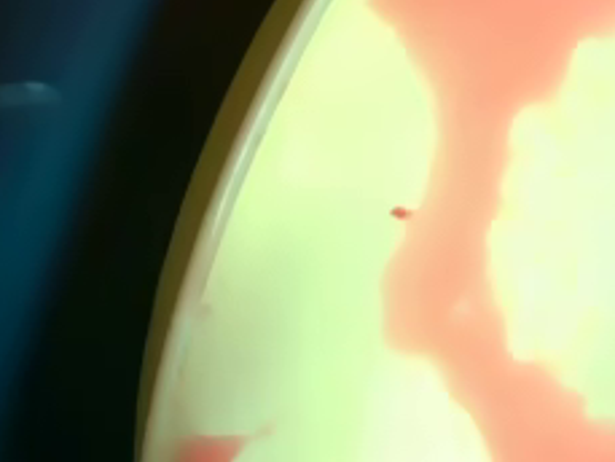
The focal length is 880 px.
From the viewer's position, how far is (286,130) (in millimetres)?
90

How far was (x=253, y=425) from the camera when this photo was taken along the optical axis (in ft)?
0.32

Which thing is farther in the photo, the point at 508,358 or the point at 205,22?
the point at 508,358

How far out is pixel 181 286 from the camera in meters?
0.09

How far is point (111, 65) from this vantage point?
0.08m

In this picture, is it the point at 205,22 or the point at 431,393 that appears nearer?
the point at 205,22

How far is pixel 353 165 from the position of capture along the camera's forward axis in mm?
95

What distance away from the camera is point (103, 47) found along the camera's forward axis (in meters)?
0.08

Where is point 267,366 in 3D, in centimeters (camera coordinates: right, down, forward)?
(-0.5, 1.5, 9.6)

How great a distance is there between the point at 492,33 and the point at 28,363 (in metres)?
0.06

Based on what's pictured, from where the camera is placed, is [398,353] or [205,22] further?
[398,353]

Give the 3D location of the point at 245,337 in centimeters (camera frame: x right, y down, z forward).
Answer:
(-0.7, 1.1, 9.4)

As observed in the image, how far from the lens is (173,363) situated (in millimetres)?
89

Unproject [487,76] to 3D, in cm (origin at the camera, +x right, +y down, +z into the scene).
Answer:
(1.9, -1.7, 10.1)

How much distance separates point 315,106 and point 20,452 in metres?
0.05

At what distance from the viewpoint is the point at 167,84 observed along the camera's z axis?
85 millimetres

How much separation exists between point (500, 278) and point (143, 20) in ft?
0.18

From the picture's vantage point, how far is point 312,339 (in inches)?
3.90

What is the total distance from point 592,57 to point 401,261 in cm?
3.2

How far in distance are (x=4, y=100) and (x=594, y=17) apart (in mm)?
67
